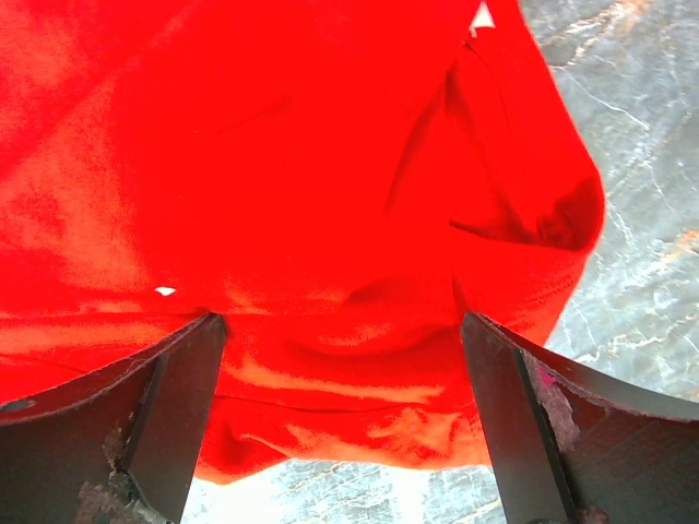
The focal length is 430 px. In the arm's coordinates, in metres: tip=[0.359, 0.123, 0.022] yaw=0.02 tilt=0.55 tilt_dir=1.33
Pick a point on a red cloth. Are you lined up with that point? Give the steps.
Red cloth: pixel (343, 175)
Where the gripper would land: (340, 318)
Offset right in the picture: about 0.003 m
Offset up in the picture: about 0.049 m
Picture right, in the arm's axes = (cos(yaw), sin(yaw)) = (cos(0.02), sin(0.02)) = (1.000, 0.020)
Picture up, in the arm's axes = (-sin(yaw), cos(yaw)) = (-0.020, 1.000)
Move = offset right * picture right + offset up * picture up = 0.003 * (1.000, 0.020) + 0.049 * (-0.020, 1.000) = (0.002, 0.049) m
Goal = tip + move = (0.359, 0.123) + (0.002, 0.049) = (0.361, 0.172) m
Length of the move = sqrt(0.002^2 + 0.049^2) = 0.049 m
Lined up (within 0.02 m)? 0.049 >= 0.02, so no
